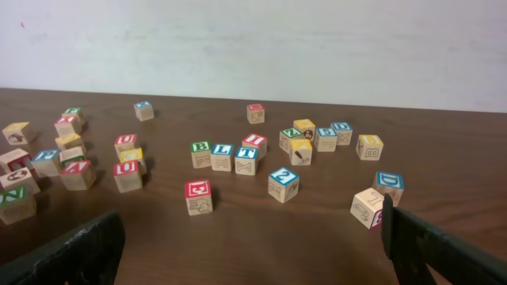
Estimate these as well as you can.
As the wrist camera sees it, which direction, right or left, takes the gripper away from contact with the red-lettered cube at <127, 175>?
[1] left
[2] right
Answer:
2
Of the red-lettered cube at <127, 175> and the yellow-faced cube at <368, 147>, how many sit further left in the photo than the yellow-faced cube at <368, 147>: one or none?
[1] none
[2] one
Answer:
2
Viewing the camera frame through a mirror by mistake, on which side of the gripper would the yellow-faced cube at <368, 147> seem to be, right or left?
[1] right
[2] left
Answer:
2
